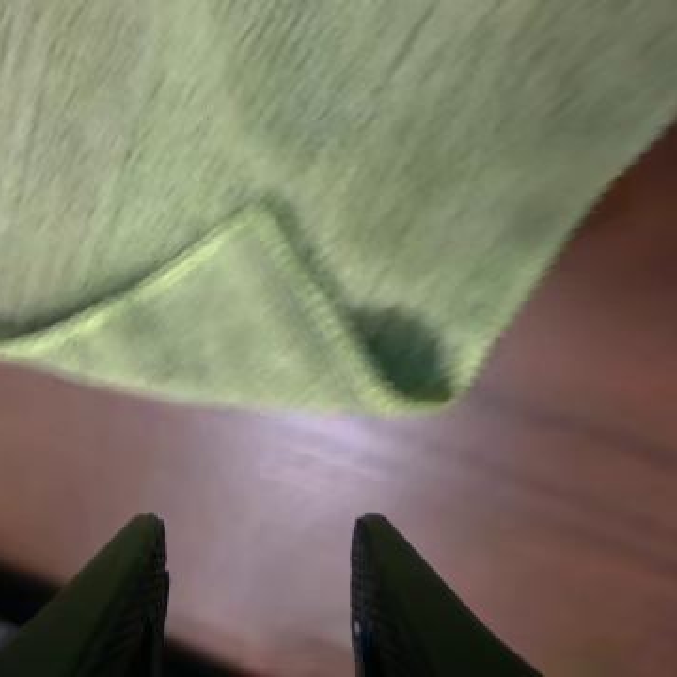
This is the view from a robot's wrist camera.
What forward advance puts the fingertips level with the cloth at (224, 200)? The axial distance from the jaws to the cloth at (224, 200) is 3.0 inches.
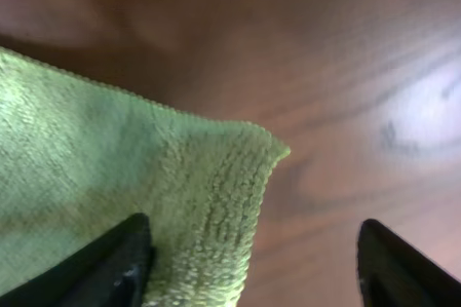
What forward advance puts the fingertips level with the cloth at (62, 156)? The axial distance from the jaws to the cloth at (62, 156) is 1.7 inches.
